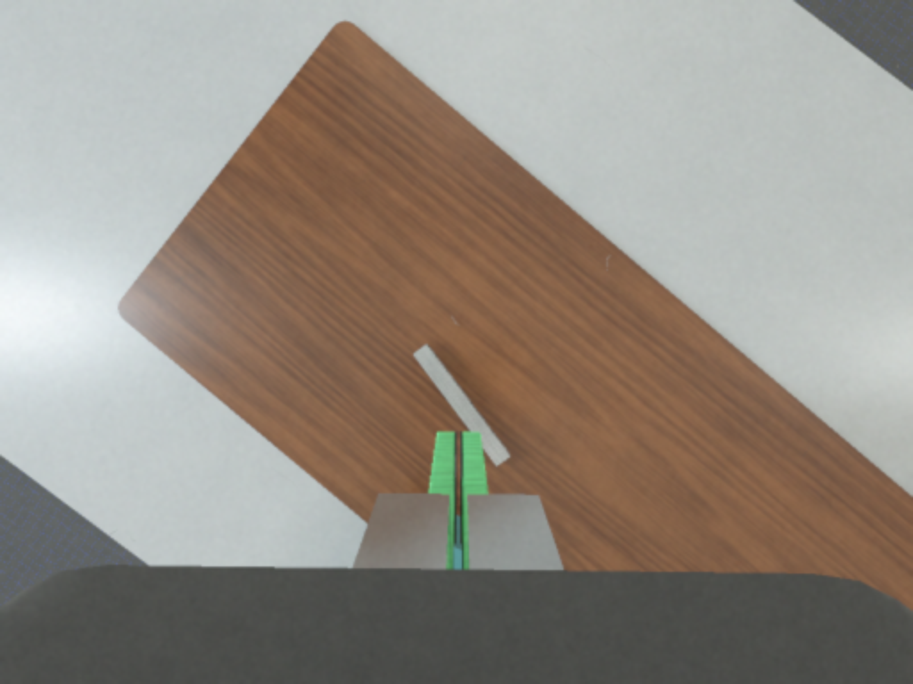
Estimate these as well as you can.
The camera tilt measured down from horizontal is 87 degrees.
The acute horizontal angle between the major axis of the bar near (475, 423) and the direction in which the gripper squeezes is 53 degrees.
